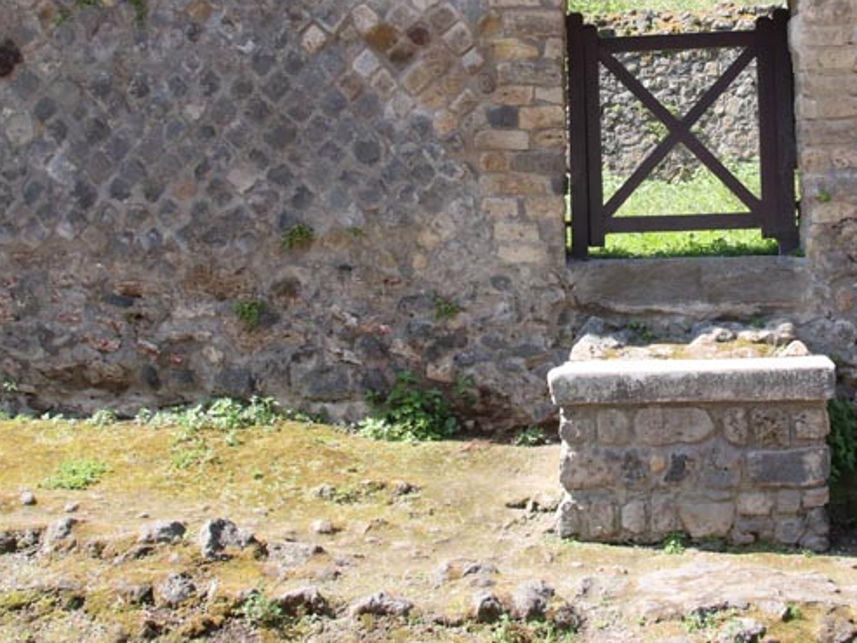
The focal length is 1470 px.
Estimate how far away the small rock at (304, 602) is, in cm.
533.2
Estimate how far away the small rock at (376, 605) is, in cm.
532.8
